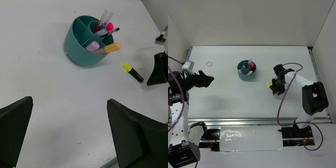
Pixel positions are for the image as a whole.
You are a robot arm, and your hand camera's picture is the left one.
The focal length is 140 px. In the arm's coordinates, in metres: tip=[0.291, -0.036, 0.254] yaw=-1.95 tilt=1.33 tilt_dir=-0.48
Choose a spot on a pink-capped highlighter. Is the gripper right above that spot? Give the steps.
Pink-capped highlighter: pixel (109, 26)
Where the gripper would land: (37, 127)
Gap right in the picture ~ 0.160 m
Gap up in the picture ~ 0.285 m
Picture right, in the arm's axes = (cos(yaw), sin(yaw)) = (cos(-1.95), sin(-1.95)) = (-0.370, -0.929)
Picture up, in the arm's axes = (-sin(yaw), cos(yaw)) = (0.929, -0.370)
Move = gap right * picture right + gap up * picture up = 0.160 * (-0.370, -0.929) + 0.285 * (0.929, -0.370) = (0.206, -0.254) m
Goal = tip + move = (0.291, -0.036) + (0.206, -0.254) = (0.497, -0.290) m
Distance to move = sqrt(0.206**2 + (-0.254)**2) = 0.327 m
Lined up (within 0.02 m)? 0.327 >= 0.02, so no
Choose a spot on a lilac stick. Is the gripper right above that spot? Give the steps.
Lilac stick: pixel (92, 46)
Where the gripper would land: (37, 127)
Gap right in the picture ~ 0.096 m
Gap up in the picture ~ 0.191 m
Picture right, in the arm's axes = (cos(yaw), sin(yaw)) = (cos(-1.95), sin(-1.95)) = (-0.370, -0.929)
Picture up, in the arm's axes = (-sin(yaw), cos(yaw)) = (0.929, -0.370)
Move = gap right * picture right + gap up * picture up = 0.096 * (-0.370, -0.929) + 0.191 * (0.929, -0.370) = (0.142, -0.160) m
Goal = tip + move = (0.291, -0.036) + (0.142, -0.160) = (0.433, -0.196) m
Distance to move = sqrt(0.142**2 + (-0.160)**2) = 0.214 m
Lined up (within 0.02 m)? 0.214 >= 0.02, so no
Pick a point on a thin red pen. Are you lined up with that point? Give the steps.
Thin red pen: pixel (101, 21)
Where the gripper would land: (37, 127)
Gap right in the picture ~ 0.129 m
Gap up in the picture ~ 0.294 m
Picture right, in the arm's axes = (cos(yaw), sin(yaw)) = (cos(-1.95), sin(-1.95)) = (-0.370, -0.929)
Picture up, in the arm's axes = (-sin(yaw), cos(yaw)) = (0.929, -0.370)
Move = gap right * picture right + gap up * picture up = 0.129 * (-0.370, -0.929) + 0.294 * (0.929, -0.370) = (0.225, -0.229) m
Goal = tip + move = (0.291, -0.036) + (0.225, -0.229) = (0.516, -0.265) m
Distance to move = sqrt(0.225**2 + (-0.229)**2) = 0.321 m
Lined up (within 0.02 m)? 0.321 >= 0.02, so no
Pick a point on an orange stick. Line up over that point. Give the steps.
Orange stick: pixel (111, 48)
Where the gripper would land: (37, 127)
Gap right in the picture ~ 0.169 m
Gap up in the picture ~ 0.219 m
Picture right, in the arm's axes = (cos(yaw), sin(yaw)) = (cos(-1.95), sin(-1.95)) = (-0.370, -0.929)
Picture up, in the arm's axes = (-sin(yaw), cos(yaw)) = (0.929, -0.370)
Move = gap right * picture right + gap up * picture up = 0.169 * (-0.370, -0.929) + 0.219 * (0.929, -0.370) = (0.141, -0.238) m
Goal = tip + move = (0.291, -0.036) + (0.141, -0.238) = (0.432, -0.274) m
Distance to move = sqrt(0.141**2 + (-0.238)**2) = 0.277 m
Lined up before moving (within 0.02 m)? 0.277 >= 0.02, so no
